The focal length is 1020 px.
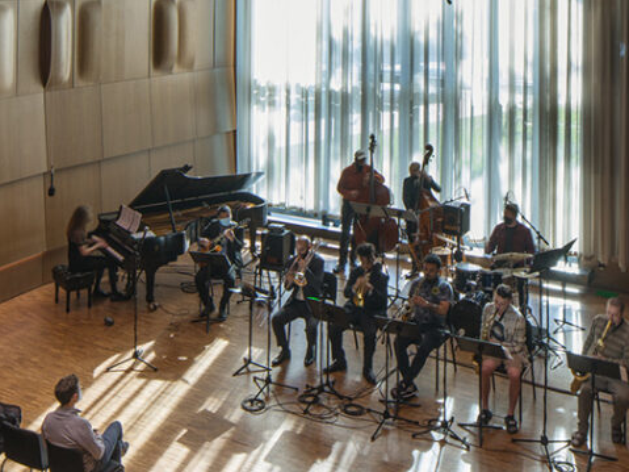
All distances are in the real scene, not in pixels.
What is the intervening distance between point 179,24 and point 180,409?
6741 millimetres

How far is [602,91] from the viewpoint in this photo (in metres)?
12.3

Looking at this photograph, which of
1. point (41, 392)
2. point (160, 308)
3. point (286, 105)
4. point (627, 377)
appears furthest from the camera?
point (286, 105)

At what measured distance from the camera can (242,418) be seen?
9343 millimetres

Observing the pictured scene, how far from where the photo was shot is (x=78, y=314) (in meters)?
12.1

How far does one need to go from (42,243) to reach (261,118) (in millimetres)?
4120

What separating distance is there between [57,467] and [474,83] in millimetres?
8112

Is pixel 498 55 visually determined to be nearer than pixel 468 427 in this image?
No

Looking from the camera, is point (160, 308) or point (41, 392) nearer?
point (41, 392)

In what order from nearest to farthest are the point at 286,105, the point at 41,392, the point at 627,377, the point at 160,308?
1. the point at 627,377
2. the point at 41,392
3. the point at 160,308
4. the point at 286,105

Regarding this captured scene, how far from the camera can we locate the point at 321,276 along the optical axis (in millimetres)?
10315

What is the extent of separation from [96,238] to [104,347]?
1.64 m

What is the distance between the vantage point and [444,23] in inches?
531

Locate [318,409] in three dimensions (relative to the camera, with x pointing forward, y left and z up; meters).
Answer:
(9.49, -0.04, -1.59)

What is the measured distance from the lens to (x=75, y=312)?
12152 millimetres

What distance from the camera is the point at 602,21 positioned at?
39.7 feet

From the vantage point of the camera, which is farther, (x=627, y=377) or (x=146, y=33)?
(x=146, y=33)

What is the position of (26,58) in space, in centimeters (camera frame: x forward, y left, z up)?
(1233, 345, 214)

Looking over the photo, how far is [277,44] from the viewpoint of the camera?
1516cm

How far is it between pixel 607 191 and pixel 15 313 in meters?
7.25

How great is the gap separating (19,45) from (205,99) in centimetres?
351

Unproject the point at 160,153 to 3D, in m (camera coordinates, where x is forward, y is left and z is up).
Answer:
(14.62, 2.19, 1.18)

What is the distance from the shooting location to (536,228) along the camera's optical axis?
13.1m
